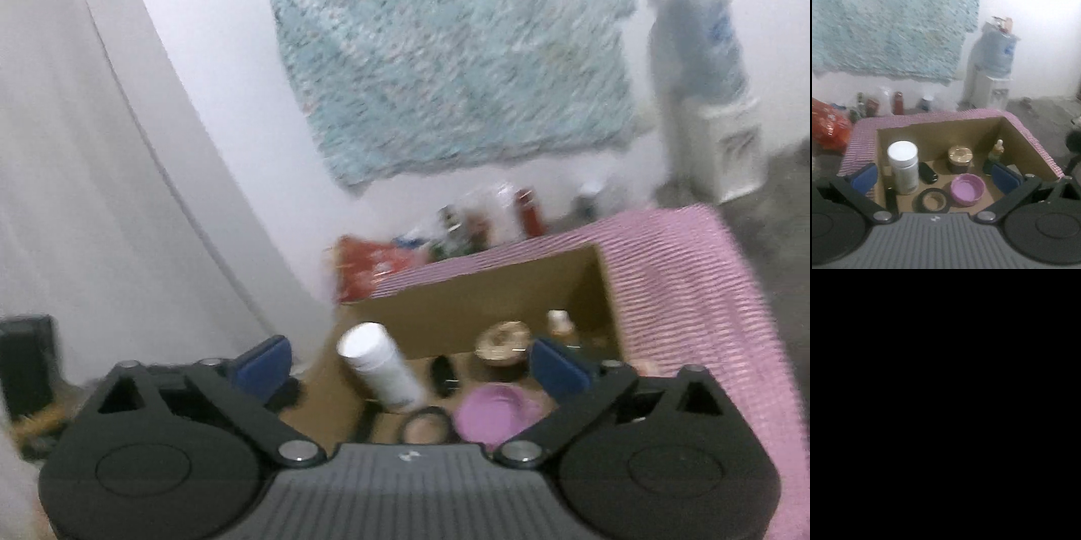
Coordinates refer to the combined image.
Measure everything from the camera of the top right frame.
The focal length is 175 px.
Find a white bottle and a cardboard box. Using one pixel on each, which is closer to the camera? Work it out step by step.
White bottle: pixel (904, 165), depth ≈ 28.9 cm
Cardboard box: pixel (1021, 138), depth ≈ 35.3 cm
Depths: 28.9 < 35.3
Closer to the camera: white bottle
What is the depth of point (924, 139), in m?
0.39
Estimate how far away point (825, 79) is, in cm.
121.1
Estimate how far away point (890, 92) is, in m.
1.46
